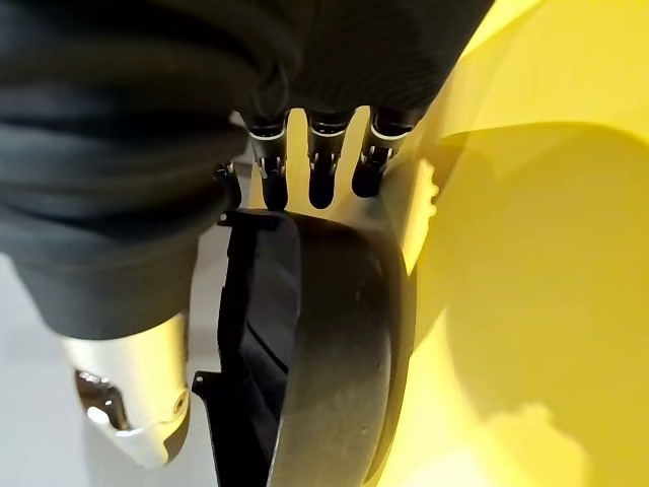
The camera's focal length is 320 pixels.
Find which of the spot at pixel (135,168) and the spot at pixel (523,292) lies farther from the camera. the spot at pixel (523,292)
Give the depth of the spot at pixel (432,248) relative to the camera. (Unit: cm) approximately 13.6 cm
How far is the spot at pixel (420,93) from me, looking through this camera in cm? approximately 8.1 cm
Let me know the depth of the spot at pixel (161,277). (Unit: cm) approximately 7.0 cm
